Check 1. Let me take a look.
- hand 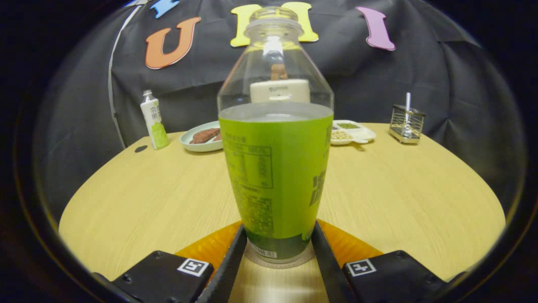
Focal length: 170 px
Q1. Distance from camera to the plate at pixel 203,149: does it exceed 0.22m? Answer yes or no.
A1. Yes.

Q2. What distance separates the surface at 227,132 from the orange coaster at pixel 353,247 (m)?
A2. distance from the surface at 227,132 to the orange coaster at pixel 353,247 is roughly 0.116m

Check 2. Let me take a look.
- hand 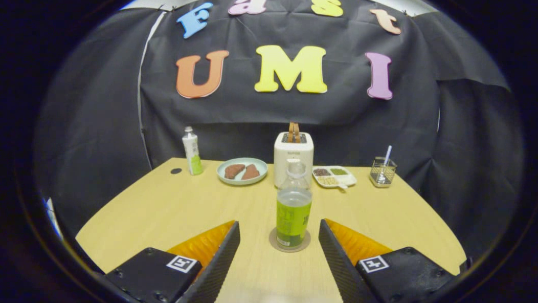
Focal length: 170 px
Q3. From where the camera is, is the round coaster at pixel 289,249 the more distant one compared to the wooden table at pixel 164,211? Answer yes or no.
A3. No.

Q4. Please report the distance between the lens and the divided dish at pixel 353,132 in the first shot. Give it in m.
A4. The distance from the camera to the divided dish at pixel 353,132 in the first shot is 0.363m.

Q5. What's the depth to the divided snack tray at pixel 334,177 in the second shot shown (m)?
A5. The divided snack tray at pixel 334,177 in the second shot shown appears at a camera distance of 0.547m.

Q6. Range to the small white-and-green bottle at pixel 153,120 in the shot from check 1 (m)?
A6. The photo places the small white-and-green bottle at pixel 153,120 in the shot from check 1 at a depth of 0.392m.

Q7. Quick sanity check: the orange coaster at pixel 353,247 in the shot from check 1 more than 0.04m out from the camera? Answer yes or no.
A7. Yes.

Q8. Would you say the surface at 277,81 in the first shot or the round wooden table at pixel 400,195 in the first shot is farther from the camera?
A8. Of the surface at 277,81 in the first shot and the round wooden table at pixel 400,195 in the first shot, the one farther from the camera is the round wooden table at pixel 400,195 in the first shot.

